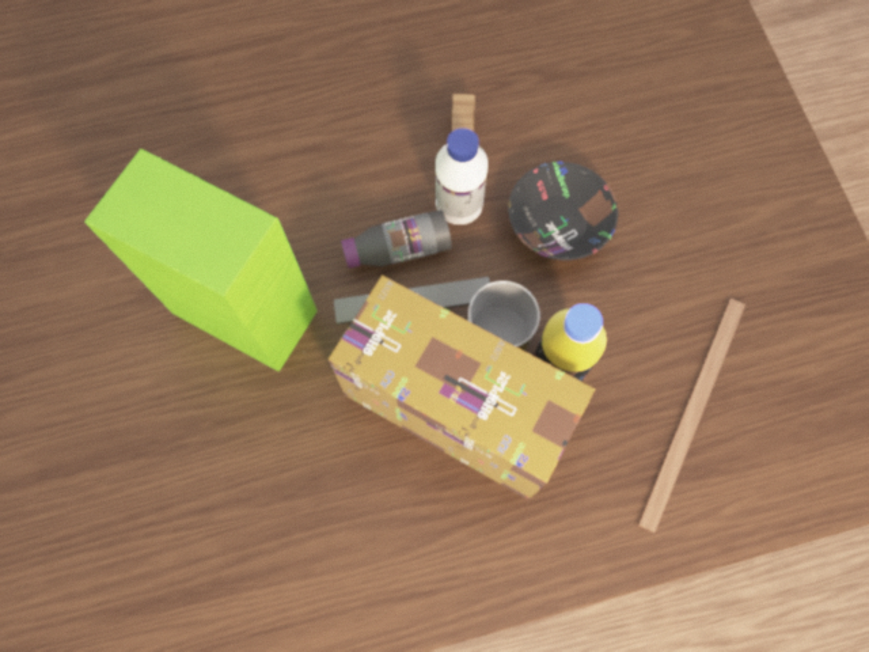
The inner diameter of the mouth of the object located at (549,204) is 11.0 cm.
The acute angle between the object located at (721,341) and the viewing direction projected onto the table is 27°.
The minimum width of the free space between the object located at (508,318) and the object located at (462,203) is 9.8 cm.
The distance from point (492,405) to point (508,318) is 17.5 cm.
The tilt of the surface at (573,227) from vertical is 90°.
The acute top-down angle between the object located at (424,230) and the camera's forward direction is 75°.
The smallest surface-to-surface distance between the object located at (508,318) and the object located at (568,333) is 0.7 cm.
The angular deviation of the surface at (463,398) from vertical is 90°.
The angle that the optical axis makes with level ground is 71°.
